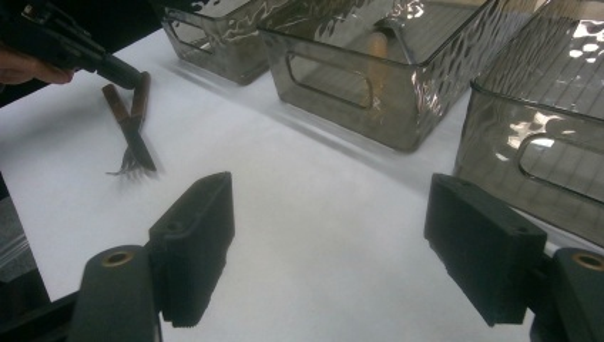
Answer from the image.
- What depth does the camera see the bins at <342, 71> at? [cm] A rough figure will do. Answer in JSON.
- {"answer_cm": 24}
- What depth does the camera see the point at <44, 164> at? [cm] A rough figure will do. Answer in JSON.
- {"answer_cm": 32}
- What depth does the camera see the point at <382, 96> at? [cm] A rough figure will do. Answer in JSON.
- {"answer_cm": 21}
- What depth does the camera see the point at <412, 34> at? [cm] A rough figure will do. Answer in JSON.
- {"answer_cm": 35}
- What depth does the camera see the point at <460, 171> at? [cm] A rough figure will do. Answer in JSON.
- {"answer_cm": 20}
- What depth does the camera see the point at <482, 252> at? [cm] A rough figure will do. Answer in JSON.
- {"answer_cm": 8}
